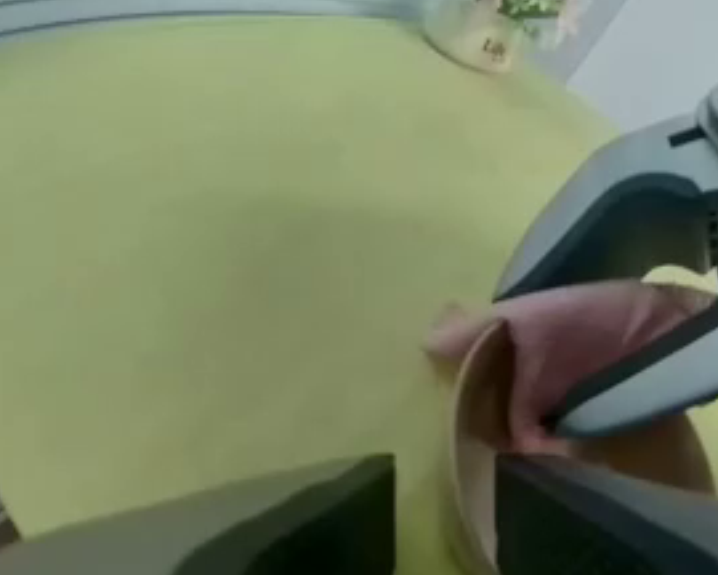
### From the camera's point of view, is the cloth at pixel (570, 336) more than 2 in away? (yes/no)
yes

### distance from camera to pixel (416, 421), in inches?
~6.3 in

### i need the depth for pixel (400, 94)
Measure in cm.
~33.3 cm

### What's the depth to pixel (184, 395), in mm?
~138 mm

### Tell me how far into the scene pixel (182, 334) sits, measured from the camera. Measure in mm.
~151 mm

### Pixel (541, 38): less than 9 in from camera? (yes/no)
no

